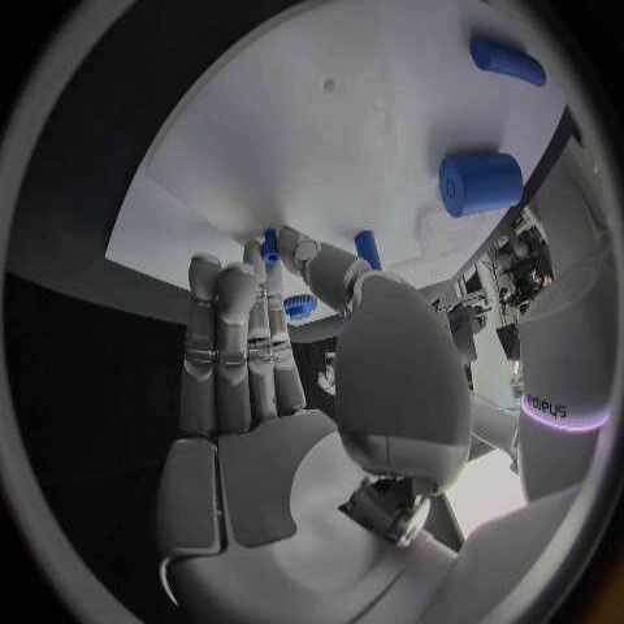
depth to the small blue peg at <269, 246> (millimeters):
105
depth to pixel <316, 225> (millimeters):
116
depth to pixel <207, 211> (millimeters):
84
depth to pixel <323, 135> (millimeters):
63
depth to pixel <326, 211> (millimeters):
106
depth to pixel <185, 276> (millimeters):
153
